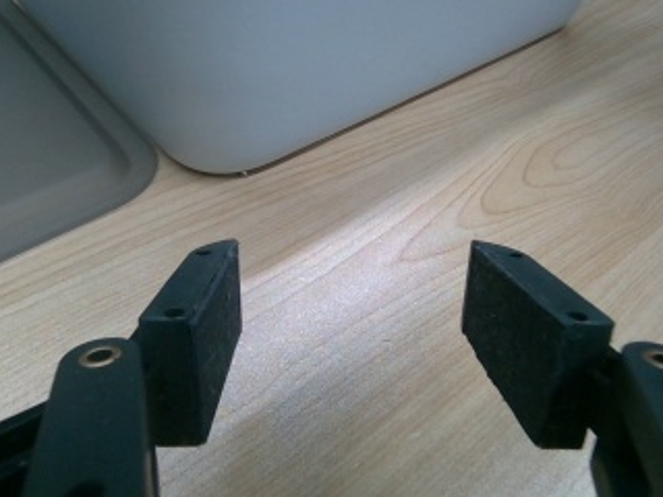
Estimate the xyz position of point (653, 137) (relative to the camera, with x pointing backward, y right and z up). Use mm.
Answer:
(-232, 162, 56)

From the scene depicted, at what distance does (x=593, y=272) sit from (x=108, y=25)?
0.630ft

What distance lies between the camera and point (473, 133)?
0.709 ft

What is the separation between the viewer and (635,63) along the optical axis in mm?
287

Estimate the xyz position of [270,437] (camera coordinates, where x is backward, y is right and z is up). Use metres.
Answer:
(-0.116, -0.016, -0.049)

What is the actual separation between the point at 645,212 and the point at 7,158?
10.16 inches

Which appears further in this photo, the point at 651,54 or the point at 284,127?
the point at 651,54

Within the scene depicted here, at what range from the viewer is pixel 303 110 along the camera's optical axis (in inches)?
6.80

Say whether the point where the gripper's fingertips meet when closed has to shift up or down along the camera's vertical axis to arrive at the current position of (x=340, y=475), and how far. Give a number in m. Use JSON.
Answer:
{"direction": "down", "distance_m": 0.049}

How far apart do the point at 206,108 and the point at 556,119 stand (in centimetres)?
17.9

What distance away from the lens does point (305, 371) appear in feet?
0.424

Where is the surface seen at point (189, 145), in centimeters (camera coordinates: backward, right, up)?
(-16.2, -5.2, 3.7)

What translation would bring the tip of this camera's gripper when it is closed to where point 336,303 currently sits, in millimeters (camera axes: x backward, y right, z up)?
(-31, -3, -10)

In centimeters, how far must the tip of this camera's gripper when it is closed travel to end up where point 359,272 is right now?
4.1

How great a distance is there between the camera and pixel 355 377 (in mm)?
130

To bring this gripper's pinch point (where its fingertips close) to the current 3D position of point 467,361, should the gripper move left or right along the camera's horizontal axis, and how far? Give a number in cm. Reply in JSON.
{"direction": "right", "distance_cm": 3.7}

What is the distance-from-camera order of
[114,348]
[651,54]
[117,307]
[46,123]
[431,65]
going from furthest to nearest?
[651,54] > [431,65] > [46,123] > [117,307] > [114,348]

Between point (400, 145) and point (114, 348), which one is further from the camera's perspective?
point (400, 145)

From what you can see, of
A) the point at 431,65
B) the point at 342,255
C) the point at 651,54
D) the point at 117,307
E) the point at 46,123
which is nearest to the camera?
the point at 117,307

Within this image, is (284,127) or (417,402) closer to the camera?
(417,402)

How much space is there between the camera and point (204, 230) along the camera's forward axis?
158 millimetres

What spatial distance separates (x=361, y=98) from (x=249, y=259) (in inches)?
3.53

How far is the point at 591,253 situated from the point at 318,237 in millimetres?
104

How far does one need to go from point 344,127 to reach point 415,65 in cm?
4.4

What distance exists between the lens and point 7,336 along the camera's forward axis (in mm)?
124

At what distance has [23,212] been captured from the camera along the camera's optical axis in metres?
0.152

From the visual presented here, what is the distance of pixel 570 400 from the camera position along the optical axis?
0.072 m
